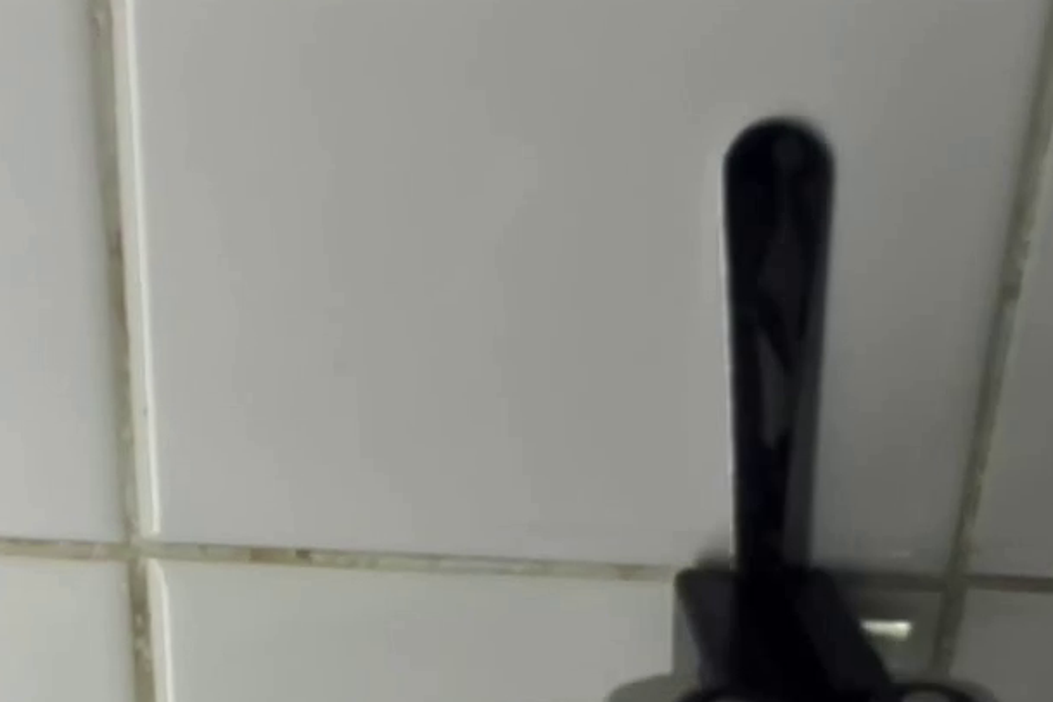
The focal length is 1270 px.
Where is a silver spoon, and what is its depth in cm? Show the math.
Location: (777, 317)
Opposite edges: (778, 118), (778, 569)
Span in the image = 569 − 118 = 451 px
True span ≈ 5.6 cm
Distance from the camera = focal length × true span / span in the image = 1270 × 5.6 / 451 = 15.8 cm
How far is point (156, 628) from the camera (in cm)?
17.3
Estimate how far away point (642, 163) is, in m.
0.151
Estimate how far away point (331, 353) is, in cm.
15.9
